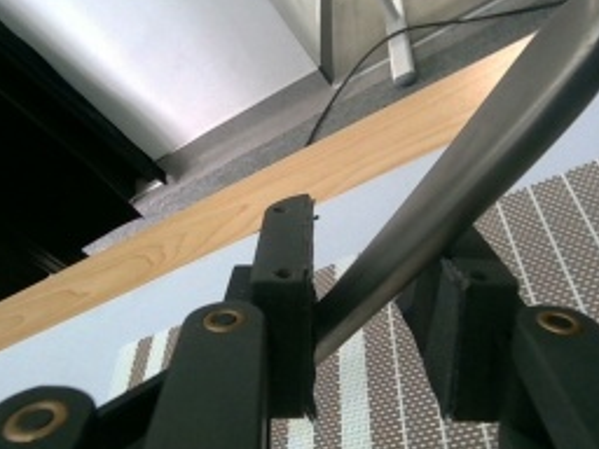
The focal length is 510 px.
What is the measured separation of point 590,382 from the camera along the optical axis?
60 millimetres

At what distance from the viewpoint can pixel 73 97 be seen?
1744mm

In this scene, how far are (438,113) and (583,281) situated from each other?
0.496 ft

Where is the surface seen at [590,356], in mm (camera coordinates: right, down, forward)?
(38, 17, 65)

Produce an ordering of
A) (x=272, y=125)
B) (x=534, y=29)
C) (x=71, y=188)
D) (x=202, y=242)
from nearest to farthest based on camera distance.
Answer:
(x=202, y=242) < (x=534, y=29) < (x=71, y=188) < (x=272, y=125)

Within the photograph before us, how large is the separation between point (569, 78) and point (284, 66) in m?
1.713

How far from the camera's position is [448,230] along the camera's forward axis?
0.076m

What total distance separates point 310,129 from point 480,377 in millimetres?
1587

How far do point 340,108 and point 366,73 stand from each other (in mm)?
155

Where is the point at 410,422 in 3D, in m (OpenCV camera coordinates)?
(0.036, 0.064, 0.166)

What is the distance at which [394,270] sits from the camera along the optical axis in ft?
0.274

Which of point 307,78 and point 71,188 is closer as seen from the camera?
point 71,188

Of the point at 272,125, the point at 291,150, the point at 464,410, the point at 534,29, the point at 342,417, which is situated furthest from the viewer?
the point at 272,125

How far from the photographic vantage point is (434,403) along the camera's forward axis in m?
0.165

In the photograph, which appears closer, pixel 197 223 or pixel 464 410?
pixel 464 410

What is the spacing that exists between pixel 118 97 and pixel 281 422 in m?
1.807

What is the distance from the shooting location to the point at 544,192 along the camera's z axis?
0.625 ft

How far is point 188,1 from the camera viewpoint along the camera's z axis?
60.51 inches

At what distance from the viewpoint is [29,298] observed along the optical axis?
46.4cm

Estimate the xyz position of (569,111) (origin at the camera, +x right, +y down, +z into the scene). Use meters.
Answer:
(0.034, -0.014, 0.061)

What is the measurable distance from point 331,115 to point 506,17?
57.6 cm

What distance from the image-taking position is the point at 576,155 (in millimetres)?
192
